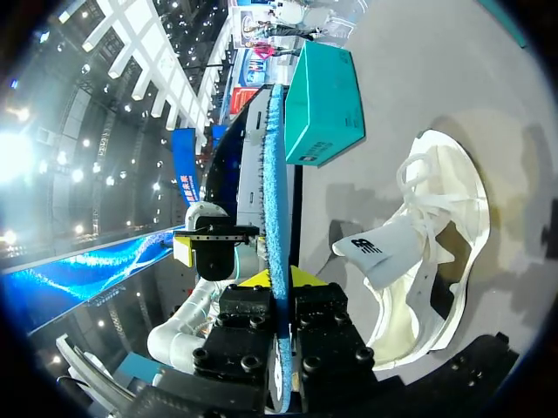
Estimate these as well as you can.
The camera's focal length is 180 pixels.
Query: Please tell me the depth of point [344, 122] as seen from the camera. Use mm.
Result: Roughly 375 millimetres.
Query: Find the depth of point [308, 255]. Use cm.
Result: Roughly 81.9 centimetres.
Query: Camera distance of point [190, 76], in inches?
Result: Somewhere near 223.7 inches.
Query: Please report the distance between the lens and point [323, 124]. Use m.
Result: That's 0.366 metres.
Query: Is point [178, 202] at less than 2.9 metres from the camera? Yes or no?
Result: no
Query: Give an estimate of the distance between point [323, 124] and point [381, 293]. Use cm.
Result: Close to 33.5 centimetres.
